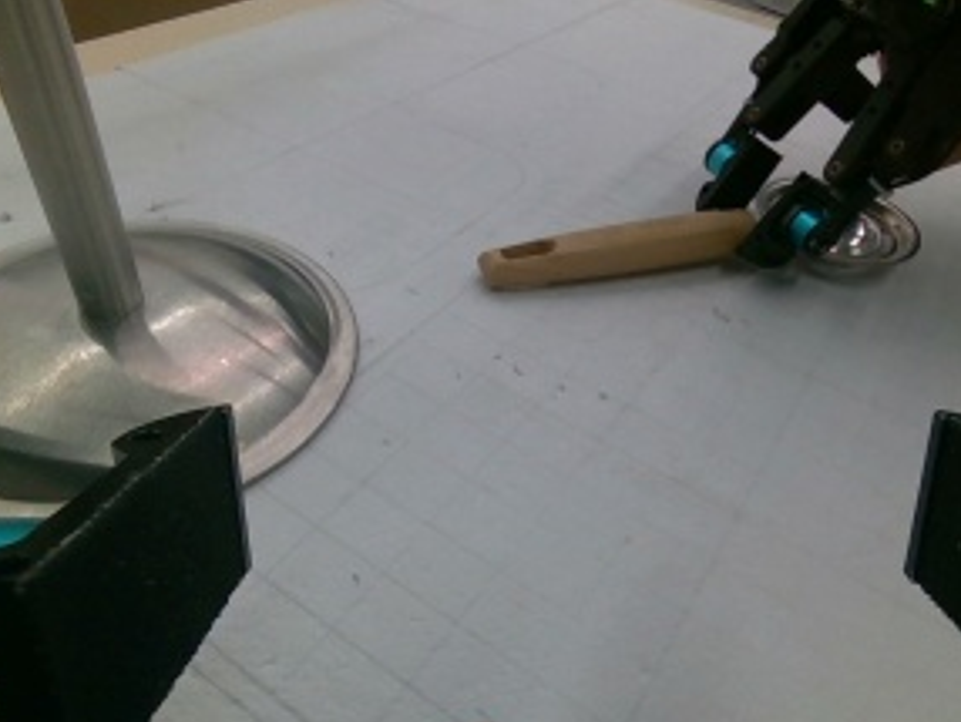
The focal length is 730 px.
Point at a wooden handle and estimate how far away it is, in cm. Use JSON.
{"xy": [680, 240], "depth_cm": 30.9}
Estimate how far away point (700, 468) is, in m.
0.238
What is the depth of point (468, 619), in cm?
18.7
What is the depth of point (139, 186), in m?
0.327
